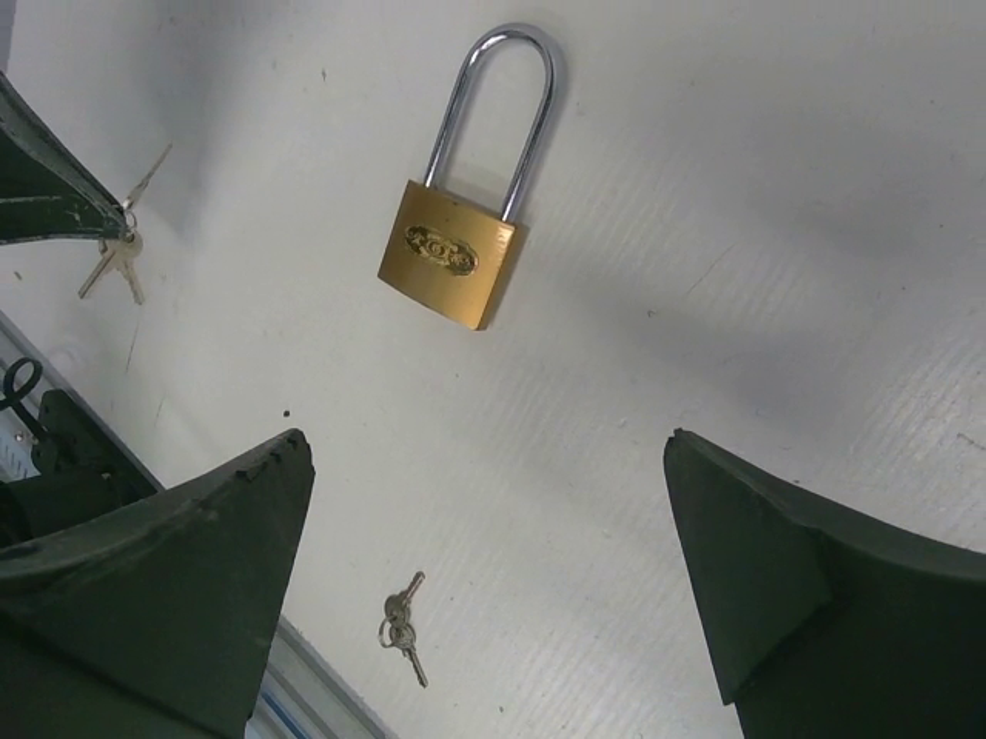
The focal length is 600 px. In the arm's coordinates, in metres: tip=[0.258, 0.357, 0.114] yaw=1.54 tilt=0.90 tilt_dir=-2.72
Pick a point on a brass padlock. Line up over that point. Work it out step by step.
Brass padlock: at (450, 247)
Going straight down, the gripper lands at: (612, 398)
Error right in the picture ≈ -0.063 m
Error up in the picture ≈ 0.059 m
Picture right, in the arm's axes = (cos(yaw), sin(yaw)) = (cos(1.54), sin(1.54)) = (0.031, 1.000)
Picture up, in the arm's axes = (-sin(yaw), cos(yaw)) = (-1.000, 0.031)
Move = error right * picture right + error up * picture up = -0.063 * (0.031, 1.000) + 0.059 * (-1.000, 0.031) = (-0.061, -0.061) m
Target = tip + move = (0.258, 0.357) + (-0.061, -0.061) = (0.197, 0.296) m
Length of the move = sqrt((-0.061)^2 + (-0.061)^2) = 0.086 m
Lined up before moving (within 0.02 m)? 0.086 >= 0.02, so no
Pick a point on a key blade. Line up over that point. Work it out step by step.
Key blade: at (139, 191)
Going straight down, the gripper lands at: (612, 398)
Error right in the picture ≈ -0.298 m
Error up in the picture ≈ 0.108 m
Picture right, in the arm's axes = (cos(yaw), sin(yaw)) = (cos(1.54), sin(1.54)) = (0.031, 1.000)
Picture up, in the arm's axes = (-sin(yaw), cos(yaw)) = (-1.000, 0.031)
Move = error right * picture right + error up * picture up = -0.298 * (0.031, 1.000) + 0.108 * (-1.000, 0.031) = (-0.117, -0.295) m
Target = tip + move = (0.258, 0.357) + (-0.117, -0.295) = (0.141, 0.062) m
Length of the move = sqrt((-0.117)^2 + (-0.295)^2) = 0.317 m
Lined up before moving (within 0.02 m)? 0.317 >= 0.02, so no
